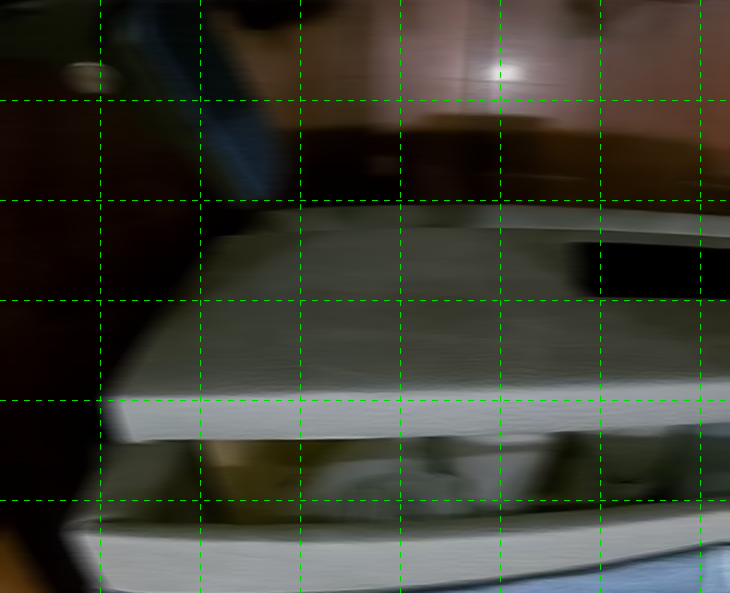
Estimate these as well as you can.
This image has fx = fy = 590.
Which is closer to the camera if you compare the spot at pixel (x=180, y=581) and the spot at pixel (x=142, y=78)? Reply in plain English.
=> Of the spot at pixel (x=180, y=581) and the spot at pixel (x=142, y=78), nearest the camera position is the spot at pixel (x=142, y=78).
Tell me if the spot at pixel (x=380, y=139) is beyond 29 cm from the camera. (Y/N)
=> Y.
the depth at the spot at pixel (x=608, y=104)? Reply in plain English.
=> As far as I can tell, the spot at pixel (x=608, y=104) is 53.3 cm from the camera.
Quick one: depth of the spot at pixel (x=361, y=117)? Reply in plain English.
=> Looking through the camera, the spot at pixel (x=361, y=117) is about 56.2 cm away.
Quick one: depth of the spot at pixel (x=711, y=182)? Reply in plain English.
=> The estimated depth of the spot at pixel (x=711, y=182) from the camera is 55.2 cm.
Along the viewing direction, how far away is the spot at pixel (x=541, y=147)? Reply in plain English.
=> The distance between the camera and the spot at pixel (x=541, y=147) comes out to 55.8 cm.
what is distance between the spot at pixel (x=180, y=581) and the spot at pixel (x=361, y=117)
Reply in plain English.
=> Straight-line distance, the spot at pixel (x=180, y=581) to the spot at pixel (x=361, y=117): 46.5 cm.
